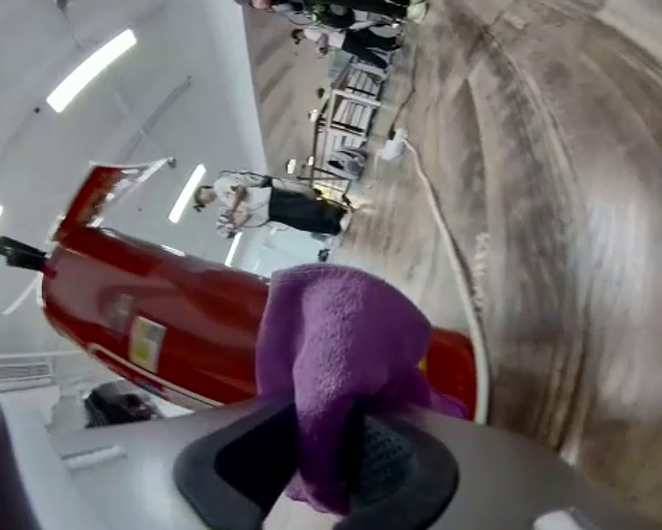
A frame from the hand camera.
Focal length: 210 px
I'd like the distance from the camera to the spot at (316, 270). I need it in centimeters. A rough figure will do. 10cm.
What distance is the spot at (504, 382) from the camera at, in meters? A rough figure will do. The camera is 0.11m from the spot at (504, 382).
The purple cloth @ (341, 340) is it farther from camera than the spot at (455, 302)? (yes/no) No.
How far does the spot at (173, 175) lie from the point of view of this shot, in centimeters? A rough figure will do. That's 352cm.
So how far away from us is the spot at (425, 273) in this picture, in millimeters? Around 283mm.
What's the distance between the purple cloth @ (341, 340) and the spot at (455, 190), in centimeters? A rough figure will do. ~28cm
